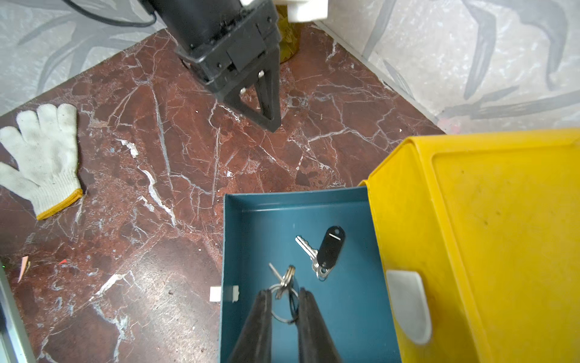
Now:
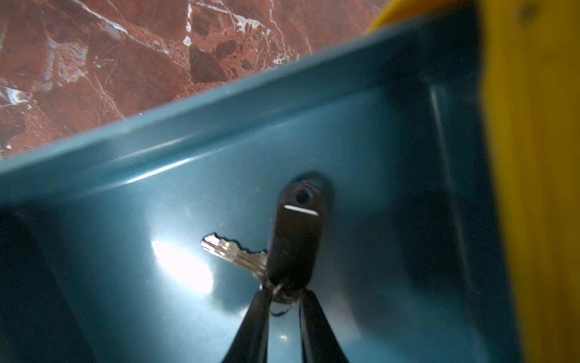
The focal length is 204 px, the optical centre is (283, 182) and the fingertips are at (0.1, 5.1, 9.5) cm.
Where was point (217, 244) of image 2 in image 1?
[300, 240]
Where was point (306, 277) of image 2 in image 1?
[333, 264]
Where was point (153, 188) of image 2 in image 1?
[281, 214]
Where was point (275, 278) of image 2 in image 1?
[320, 262]
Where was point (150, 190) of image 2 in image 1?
[280, 214]
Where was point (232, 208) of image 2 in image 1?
[308, 228]
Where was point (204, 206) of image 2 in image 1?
[298, 225]
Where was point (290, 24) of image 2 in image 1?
[343, 170]
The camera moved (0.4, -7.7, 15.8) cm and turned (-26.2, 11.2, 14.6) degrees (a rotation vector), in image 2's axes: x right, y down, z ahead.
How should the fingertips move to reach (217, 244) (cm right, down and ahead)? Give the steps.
Match in image 1: (300, 240)
Lens distortion: small
Without the rotation = (300, 240) rotated by (26.2, -11.2, -14.6) degrees = (262, 145)
Parallax in y = 145 − 244 = -99 px
Pixels from centre = 145 − 182 = -37 px
Depth = (focal length × move down − pixels from centre × move ahead) ÷ parallax = (204 × (-7.7) − (-37) × 15.8) ÷ (-99) = (-1570.8 − (-584.6)) ÷ (-99) = -986.2 ÷ (-99) = 10.0 cm
Right of the camera ≈ -3.2 cm
Down from the camera ≈ 2.8 cm
From the fingertips = (right, down, depth) − fingertips = (-3.2, 2.8, 10.0) − (0.1, 5.1, 9.5) = (-3.3, -2.3, 0.5) cm
Is that point where the fingertips would close? no
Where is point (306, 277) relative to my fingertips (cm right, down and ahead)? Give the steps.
Match in image 1: (333, 264)
Lens distortion: small
Without the rotation = (333, 264) rotated by (26.2, -11.2, -14.6) degrees = (296, 158)
Parallax in y = 158 − 277 = -119 px
Pixels from centre = 158 − 182 = -24 px
Depth = (focal length × move down − pixels from centre × move ahead) ÷ parallax = (204 × (-7.7) − (-24) × 15.8) ÷ (-119) = (-1570.8 − (-379.2)) ÷ (-119) = -1191.6 ÷ (-119) = 10.0 cm
Right of the camera ≈ 1.1 cm
Down from the camera ≈ 4.3 cm
From the fingertips = (right, down, depth) − fingertips = (1.1, 4.3, 10.0) − (0.1, 5.1, 9.5) = (1.0, -0.8, 0.5) cm
Is that point where the fingertips would close? maybe
